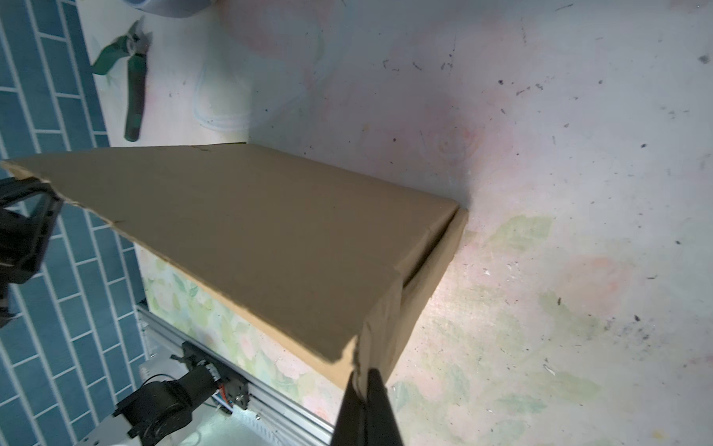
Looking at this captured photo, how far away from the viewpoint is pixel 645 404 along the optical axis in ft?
0.68

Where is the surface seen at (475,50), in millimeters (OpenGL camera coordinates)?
(95, 128, -213)

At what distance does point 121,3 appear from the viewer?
1.404 feet

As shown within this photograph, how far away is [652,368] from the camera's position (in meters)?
0.20

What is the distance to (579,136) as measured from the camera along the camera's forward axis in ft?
0.63

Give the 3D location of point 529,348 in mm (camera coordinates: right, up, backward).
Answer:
(161, -110, -241)

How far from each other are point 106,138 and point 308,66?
58.8 cm

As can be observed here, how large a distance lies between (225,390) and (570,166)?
25.24 inches

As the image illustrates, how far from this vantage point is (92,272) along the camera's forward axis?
24.05 inches

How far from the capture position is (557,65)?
0.19 meters

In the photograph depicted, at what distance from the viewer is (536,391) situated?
0.25 m

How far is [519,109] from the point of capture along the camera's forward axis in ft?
0.68

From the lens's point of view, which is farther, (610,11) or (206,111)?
(206,111)

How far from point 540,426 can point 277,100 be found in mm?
427

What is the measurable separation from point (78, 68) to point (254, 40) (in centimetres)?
50.5

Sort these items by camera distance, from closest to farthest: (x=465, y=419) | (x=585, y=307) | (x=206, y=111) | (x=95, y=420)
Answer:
(x=585, y=307) < (x=465, y=419) < (x=206, y=111) < (x=95, y=420)

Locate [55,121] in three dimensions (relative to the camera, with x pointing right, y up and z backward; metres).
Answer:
(-0.584, 0.185, -0.536)

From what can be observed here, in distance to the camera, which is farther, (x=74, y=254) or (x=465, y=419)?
(x=74, y=254)

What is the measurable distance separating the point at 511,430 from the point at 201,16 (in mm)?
578

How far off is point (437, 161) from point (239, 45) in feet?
0.90

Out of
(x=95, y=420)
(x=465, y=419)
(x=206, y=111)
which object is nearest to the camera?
(x=465, y=419)

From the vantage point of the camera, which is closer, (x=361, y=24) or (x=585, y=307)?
(x=585, y=307)

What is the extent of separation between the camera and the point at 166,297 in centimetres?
59.7
